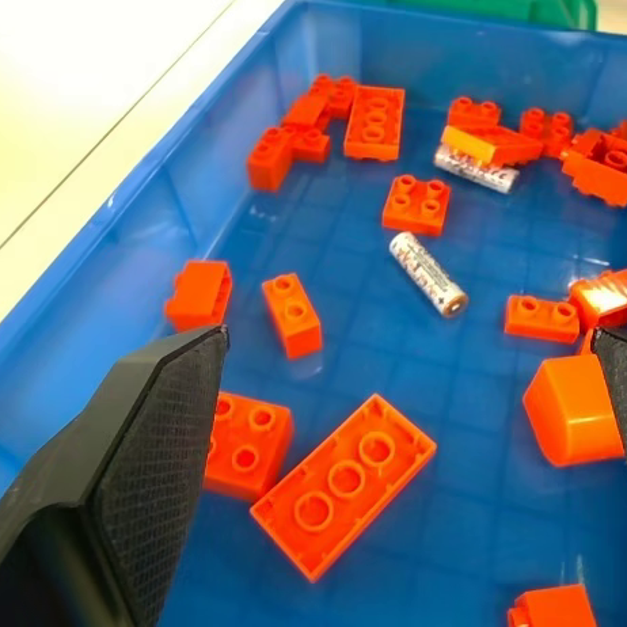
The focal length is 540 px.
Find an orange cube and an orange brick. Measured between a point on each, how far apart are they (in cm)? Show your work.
Orange cube: pixel (251, 430), depth ~ 18.7 cm
Orange brick: pixel (315, 512), depth ~ 17.4 cm
Gap across the image ~ 3.3 cm
Depth gap = 18.7 - 17.4 = 1.3 cm
Distance = sqrt(gap across the image**2 + depth gap**2) = sqrt(3.3**2 + 1.3**2) = 3.5 cm
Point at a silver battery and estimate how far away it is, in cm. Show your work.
Position in the image: (430, 277)
Edge pixels: (394, 237), (459, 312)
Apparent span = sqrt((459 - 394)**2 + (312 - 237)**2) = 99 px
Physical span ~ 4.7 cm
Depth = focal length * physical span / apparent span = 540 * 4.7 / 99 = 25.6 cm
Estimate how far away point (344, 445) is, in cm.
18.9
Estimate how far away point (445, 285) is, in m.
0.235
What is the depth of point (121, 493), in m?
0.061
